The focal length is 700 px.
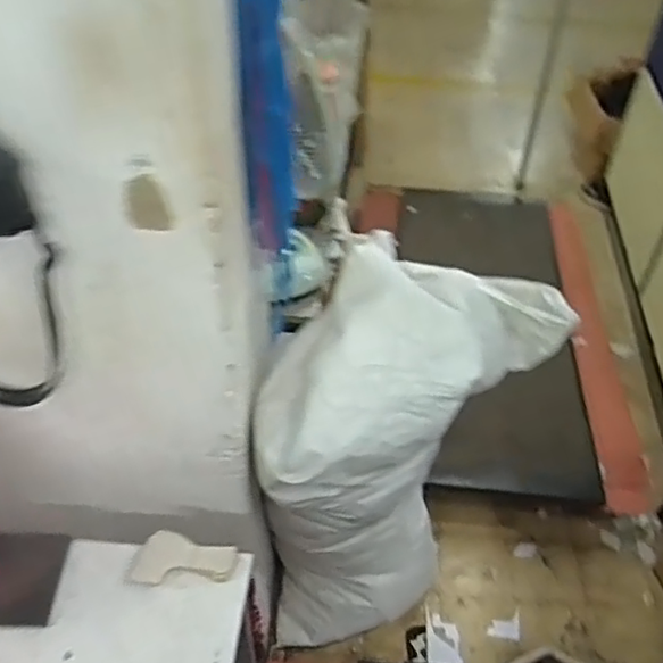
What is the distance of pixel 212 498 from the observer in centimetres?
122.8

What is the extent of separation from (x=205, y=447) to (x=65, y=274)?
361mm

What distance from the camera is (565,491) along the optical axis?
1929 mm

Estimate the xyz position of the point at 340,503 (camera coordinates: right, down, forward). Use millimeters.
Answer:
(16, 315, 1240)

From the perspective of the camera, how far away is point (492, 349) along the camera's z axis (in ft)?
3.945

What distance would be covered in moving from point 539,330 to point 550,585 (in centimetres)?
95.2

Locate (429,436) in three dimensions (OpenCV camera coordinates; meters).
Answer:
(0.164, 0.179, 1.161)

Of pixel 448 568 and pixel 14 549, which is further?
pixel 448 568

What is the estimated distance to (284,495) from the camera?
1173 mm

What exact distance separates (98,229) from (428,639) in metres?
1.348

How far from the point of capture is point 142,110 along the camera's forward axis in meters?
0.809

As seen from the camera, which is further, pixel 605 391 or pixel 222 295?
pixel 605 391

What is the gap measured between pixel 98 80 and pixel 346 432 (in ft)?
1.913

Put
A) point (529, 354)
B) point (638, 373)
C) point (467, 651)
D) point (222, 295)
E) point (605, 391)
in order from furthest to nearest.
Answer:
1. point (638, 373)
2. point (605, 391)
3. point (467, 651)
4. point (529, 354)
5. point (222, 295)

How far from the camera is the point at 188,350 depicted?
1.018 m

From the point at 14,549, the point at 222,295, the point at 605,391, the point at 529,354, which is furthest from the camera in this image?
the point at 605,391

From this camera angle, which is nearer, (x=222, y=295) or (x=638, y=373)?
(x=222, y=295)

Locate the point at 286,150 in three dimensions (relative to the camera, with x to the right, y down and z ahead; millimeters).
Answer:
(-67, -262, 1090)

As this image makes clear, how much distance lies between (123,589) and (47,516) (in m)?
0.268

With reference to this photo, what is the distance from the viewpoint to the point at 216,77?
91.2 cm

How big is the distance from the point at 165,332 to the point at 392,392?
1.155 feet

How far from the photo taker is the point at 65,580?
105.9 centimetres

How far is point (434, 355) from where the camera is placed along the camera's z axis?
1.083m
